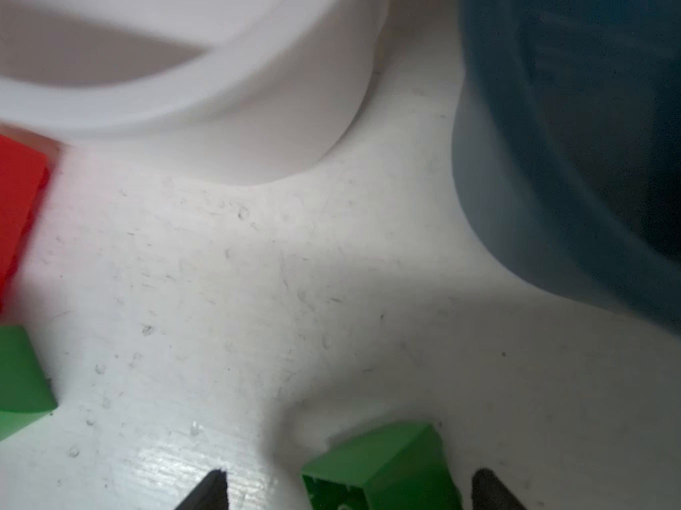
Would pulling the teal container at <600, 207> to the left bring it closer to the centre of the photo?
A: no
B: yes
B
If this photo were printed on thin paper, held up to a light and viewed from the back, on which side would the teal container at <600, 207> be: left or right?
A: left
B: right
A
